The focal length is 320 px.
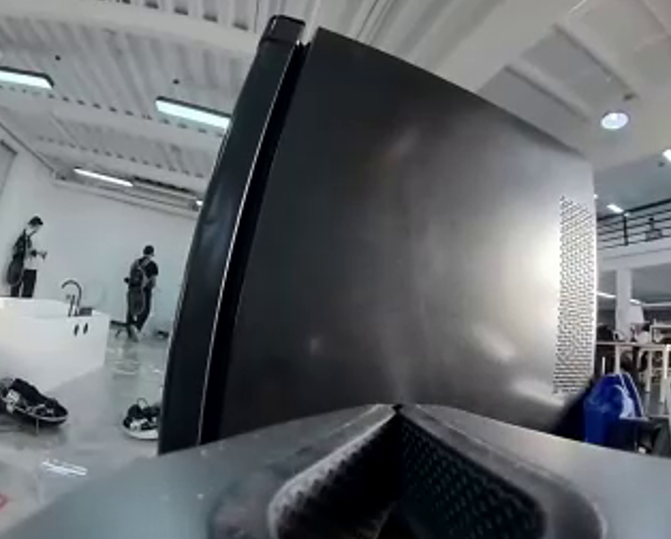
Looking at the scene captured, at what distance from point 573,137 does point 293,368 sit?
672.0 centimetres

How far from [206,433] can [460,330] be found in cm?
19.0

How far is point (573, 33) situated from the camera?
9.382ft

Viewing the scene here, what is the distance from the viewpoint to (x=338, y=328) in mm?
213

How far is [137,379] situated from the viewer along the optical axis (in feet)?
9.964

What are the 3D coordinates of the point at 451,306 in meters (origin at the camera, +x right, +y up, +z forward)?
(0.088, -0.030, 0.236)

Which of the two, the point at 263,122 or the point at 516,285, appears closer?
the point at 263,122

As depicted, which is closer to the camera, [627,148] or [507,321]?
[507,321]

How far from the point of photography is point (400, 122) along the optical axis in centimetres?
24.3

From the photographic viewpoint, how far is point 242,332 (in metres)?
0.198

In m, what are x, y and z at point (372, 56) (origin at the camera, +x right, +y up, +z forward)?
(0.027, 0.184, 0.245)

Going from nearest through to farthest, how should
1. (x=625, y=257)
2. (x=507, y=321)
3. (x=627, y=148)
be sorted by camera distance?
(x=507, y=321) → (x=627, y=148) → (x=625, y=257)

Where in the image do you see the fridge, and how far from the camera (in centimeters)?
(398, 264), 22.8 centimeters

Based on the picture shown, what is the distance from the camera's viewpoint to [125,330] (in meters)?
4.596

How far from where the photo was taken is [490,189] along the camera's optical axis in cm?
26.0

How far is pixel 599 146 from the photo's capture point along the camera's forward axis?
4406 mm

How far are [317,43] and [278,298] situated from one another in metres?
0.204

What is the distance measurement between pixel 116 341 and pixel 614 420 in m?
5.433
